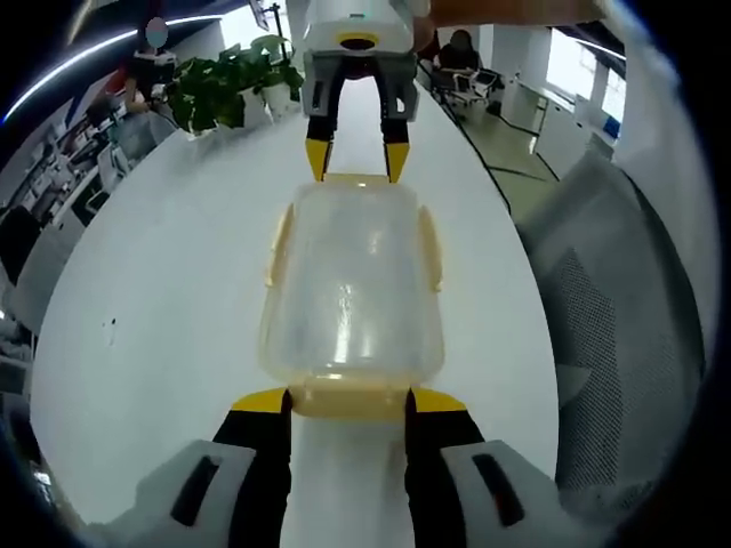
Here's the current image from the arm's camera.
Q: Compute the depth of the surface at <533, 150> in camera coordinates.
Options: 433.4 centimeters | 215.5 centimeters | 871.6 centimeters
A: 215.5 centimeters
Q: Guess how far the surface at <175, 214> is from the lens.
Options: 65.9 centimeters | 34.8 centimeters
A: 34.8 centimeters
Q: depth check: the surface at <275, 110> vs the surface at <227, 243>, which is farther
Options: the surface at <227, 243> | the surface at <275, 110>
A: the surface at <275, 110>
Q: is the surface at <338, 222> further away than 10 centimeters from cam
Options: Yes | No
A: Yes
Q: If you stretched a string from the surface at <175, 214> straight to the surface at <533, 150>, how long would it be?
Options: 346.4 centimeters | 225.5 centimeters | 532.0 centimeters
A: 346.4 centimeters
Q: Is the surface at <336, 481> farther from the camera than the surface at <289, 128>, or is it the other way around?
Options: the surface at <336, 481> | the surface at <289, 128>
A: the surface at <289, 128>
Q: Measure the straight-line distance from the surface at <227, 243> to the surface at <275, 110>.
Options: 90.8 centimeters | 46.3 centimeters
A: 46.3 centimeters
